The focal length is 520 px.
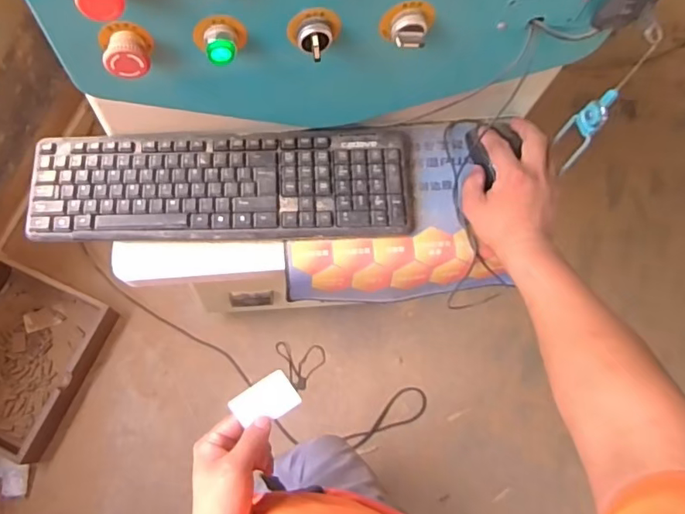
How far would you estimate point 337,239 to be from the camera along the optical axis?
1.947ft

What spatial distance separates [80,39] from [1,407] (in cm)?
141.5

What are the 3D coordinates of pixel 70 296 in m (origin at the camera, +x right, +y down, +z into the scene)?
(-0.852, 0.123, 1.503)

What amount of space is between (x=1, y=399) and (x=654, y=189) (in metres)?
2.11

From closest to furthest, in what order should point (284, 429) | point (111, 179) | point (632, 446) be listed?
point (632, 446), point (111, 179), point (284, 429)

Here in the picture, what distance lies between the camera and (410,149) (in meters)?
0.64

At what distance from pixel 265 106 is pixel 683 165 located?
179.1 centimetres

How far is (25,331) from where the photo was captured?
1.48 m

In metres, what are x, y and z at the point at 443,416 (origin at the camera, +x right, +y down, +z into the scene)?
(0.271, 0.449, 1.513)

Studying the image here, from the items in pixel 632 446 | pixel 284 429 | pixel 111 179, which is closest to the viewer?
pixel 632 446

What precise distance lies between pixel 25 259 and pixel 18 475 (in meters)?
0.65

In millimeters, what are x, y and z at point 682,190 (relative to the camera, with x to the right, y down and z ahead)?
(1018, -202, 1782)

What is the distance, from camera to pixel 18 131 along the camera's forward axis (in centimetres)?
166.2

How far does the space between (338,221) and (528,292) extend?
204 millimetres

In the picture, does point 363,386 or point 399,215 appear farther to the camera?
point 363,386

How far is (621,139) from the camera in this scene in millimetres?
1926

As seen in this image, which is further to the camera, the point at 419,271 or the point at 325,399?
the point at 325,399

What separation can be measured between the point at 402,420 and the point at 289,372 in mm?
346

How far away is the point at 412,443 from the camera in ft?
4.86

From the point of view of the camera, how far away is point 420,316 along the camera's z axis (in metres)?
1.60

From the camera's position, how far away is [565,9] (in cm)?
49.3

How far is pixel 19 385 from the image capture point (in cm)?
143.4

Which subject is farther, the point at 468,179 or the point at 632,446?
the point at 468,179
